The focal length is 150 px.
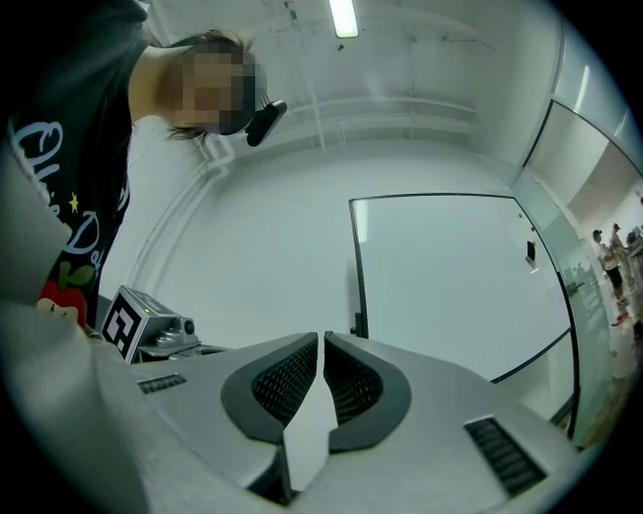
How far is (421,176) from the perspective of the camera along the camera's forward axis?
1.199m

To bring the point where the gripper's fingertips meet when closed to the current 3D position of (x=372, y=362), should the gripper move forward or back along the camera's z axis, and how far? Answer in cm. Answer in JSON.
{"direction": "back", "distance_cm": 4.5}

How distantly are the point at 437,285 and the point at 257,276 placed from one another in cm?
97.3

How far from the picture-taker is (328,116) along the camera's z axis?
1441mm

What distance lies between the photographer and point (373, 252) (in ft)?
1.817

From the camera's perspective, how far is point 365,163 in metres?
1.419

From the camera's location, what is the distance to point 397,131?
5.258 feet

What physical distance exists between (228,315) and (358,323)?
83.8 centimetres

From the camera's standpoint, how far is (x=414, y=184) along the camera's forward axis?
1151mm

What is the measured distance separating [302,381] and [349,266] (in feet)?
2.687

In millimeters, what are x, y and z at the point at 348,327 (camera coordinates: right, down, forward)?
(126, 355, 717)

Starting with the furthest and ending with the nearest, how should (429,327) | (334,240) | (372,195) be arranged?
(372,195) > (334,240) > (429,327)

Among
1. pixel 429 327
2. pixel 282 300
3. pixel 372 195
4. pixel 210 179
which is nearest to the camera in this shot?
pixel 429 327

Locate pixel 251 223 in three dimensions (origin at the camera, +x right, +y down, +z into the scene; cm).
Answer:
(-61.7, -29.3, 123.1)

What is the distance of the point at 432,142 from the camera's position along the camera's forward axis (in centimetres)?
155.9

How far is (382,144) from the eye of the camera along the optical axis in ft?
5.316

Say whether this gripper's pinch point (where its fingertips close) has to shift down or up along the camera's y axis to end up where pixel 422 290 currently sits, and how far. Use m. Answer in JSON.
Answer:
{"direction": "down", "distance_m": 0.060}

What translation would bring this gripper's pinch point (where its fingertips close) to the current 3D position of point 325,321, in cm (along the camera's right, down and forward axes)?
(1.8, 28.3, 64.6)

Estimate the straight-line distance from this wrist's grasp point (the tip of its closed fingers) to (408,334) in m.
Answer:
0.435

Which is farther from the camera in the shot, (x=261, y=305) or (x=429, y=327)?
(x=261, y=305)

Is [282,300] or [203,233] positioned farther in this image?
[203,233]

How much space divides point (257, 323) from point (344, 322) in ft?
1.614

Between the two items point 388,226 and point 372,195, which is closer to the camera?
point 388,226

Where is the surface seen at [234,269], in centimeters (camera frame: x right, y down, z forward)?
(-64.4, 9.1, 101.7)

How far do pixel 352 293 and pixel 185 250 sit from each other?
1.541 m

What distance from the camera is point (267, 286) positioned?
2.985 feet

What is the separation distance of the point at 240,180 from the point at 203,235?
2.997 feet
